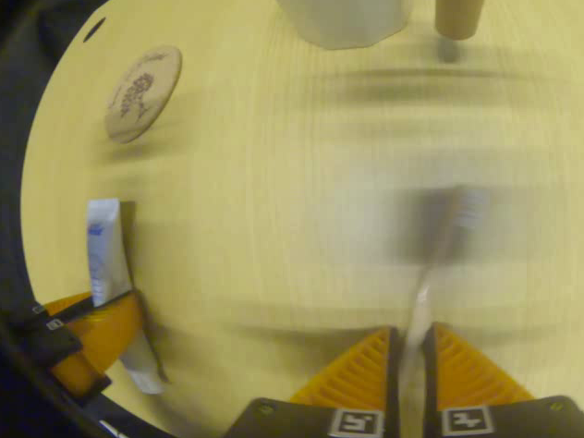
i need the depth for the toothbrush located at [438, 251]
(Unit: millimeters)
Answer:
The toothbrush located at [438, 251] is at a depth of 129 mm.
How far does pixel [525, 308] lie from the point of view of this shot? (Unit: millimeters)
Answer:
The depth at pixel [525, 308] is 111 mm.
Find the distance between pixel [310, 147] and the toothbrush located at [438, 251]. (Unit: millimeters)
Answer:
The direct distance between pixel [310, 147] and the toothbrush located at [438, 251] works out to 91 mm.
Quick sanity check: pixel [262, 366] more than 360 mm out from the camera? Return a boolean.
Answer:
False
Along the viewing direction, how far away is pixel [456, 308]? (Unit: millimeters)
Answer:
The depth at pixel [456, 308] is 126 mm.
